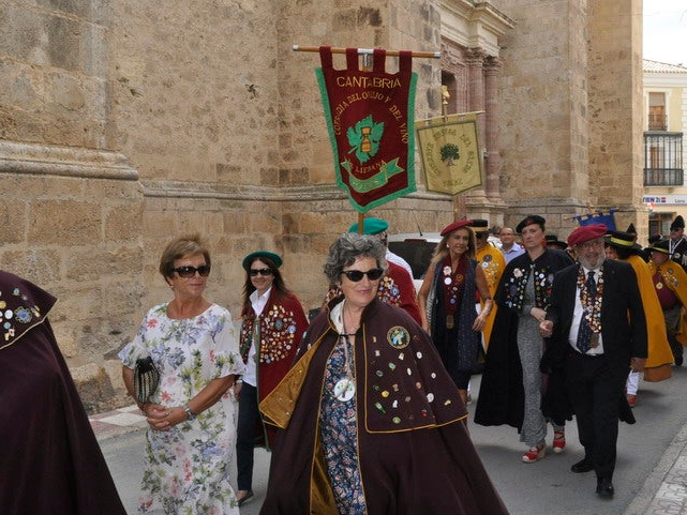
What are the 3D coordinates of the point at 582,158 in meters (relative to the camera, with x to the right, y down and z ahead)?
(6.10, -2.52, 19.76)

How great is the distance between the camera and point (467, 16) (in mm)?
18771

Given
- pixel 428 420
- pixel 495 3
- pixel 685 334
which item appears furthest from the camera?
pixel 495 3

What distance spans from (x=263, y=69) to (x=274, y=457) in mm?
9658

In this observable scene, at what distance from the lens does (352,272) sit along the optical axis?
3269 mm

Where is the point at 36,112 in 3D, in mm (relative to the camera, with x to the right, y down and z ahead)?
(-2534, -1196, 6454)

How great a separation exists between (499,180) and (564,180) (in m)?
1.77

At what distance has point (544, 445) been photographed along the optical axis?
5887mm

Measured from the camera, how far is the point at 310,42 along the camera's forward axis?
11.9 meters

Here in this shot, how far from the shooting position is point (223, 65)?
1137cm

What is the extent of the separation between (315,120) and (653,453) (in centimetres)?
754

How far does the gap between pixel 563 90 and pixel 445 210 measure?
848cm

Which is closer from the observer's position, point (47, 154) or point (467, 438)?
point (467, 438)

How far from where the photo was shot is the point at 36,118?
6454 mm

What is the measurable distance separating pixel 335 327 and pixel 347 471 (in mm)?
589

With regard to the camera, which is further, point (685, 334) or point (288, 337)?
point (685, 334)

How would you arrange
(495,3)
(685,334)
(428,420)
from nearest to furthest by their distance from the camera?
(428,420) → (685,334) → (495,3)

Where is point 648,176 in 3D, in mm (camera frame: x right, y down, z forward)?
(18444, -4917, 46700)

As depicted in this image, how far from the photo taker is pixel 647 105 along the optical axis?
46084mm

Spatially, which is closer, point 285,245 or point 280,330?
point 280,330

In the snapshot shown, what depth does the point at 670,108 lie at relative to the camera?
151 feet

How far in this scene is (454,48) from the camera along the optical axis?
1877 centimetres

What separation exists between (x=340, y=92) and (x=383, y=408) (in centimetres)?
367
